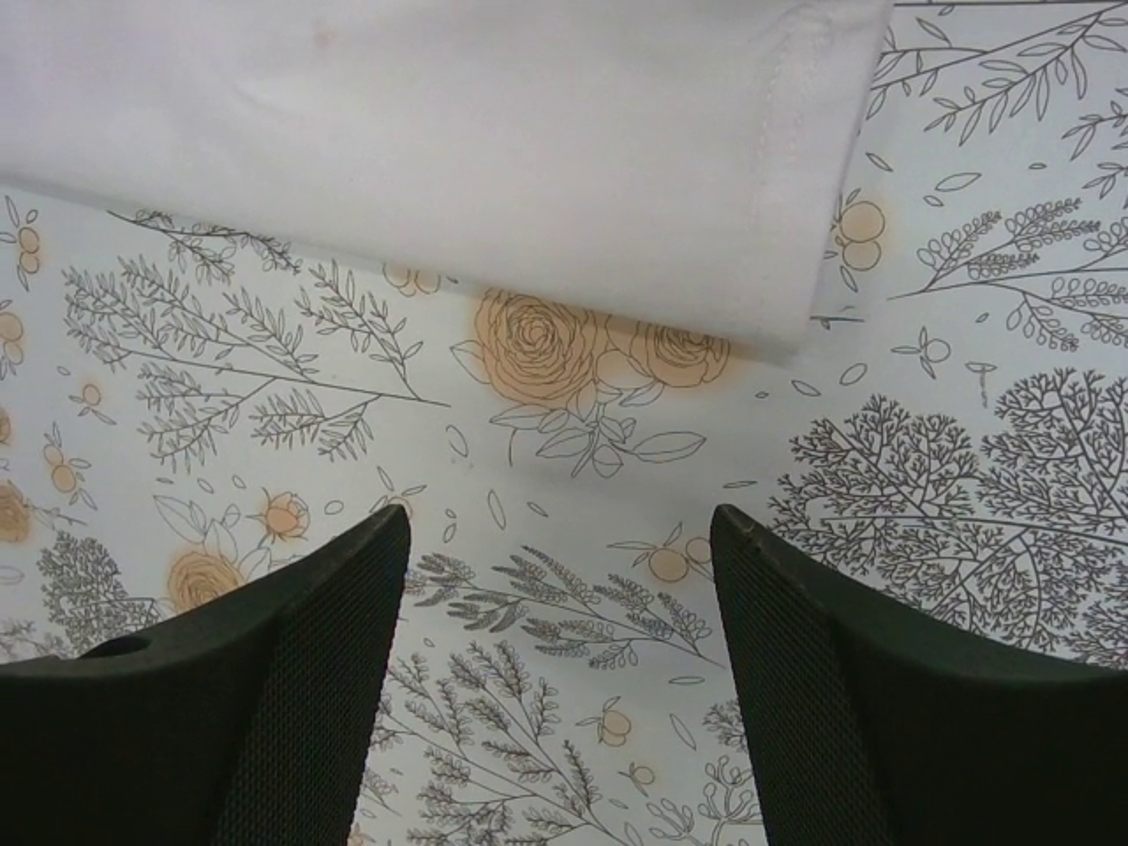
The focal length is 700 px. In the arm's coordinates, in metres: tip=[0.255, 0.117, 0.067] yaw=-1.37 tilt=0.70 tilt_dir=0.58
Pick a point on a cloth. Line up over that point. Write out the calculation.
Cloth: pixel (624, 157)
Going straight down, the gripper lands at: (618, 455)
Offset right in the picture ~ 0.001 m
Offset up in the picture ~ 0.081 m
Picture right, in the arm's axes = (cos(yaw), sin(yaw)) = (cos(-1.37), sin(-1.37)) = (0.199, -0.980)
Picture up, in the arm's axes = (-sin(yaw), cos(yaw)) = (0.980, 0.199)
Move = offset right * picture right + offset up * picture up = 0.001 * (0.199, -0.980) + 0.081 * (0.980, 0.199) = (0.080, 0.015) m
Target = tip + move = (0.255, 0.117) + (0.080, 0.015) = (0.335, 0.132) m
Length of the move = sqrt(0.080**2 + 0.015**2) = 0.081 m
Lined up already (within 0.02 m)? 0.081 >= 0.02, so no
